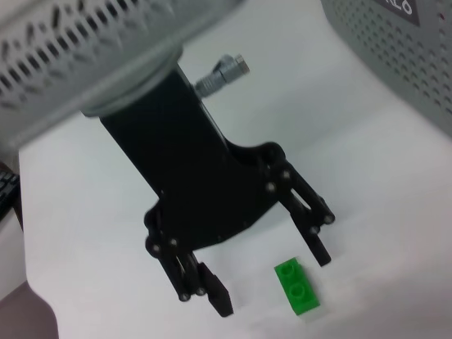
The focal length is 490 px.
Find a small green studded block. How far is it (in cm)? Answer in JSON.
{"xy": [297, 287], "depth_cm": 30.5}
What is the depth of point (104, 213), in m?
0.431
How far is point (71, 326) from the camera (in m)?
0.370
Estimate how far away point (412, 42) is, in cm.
29.5
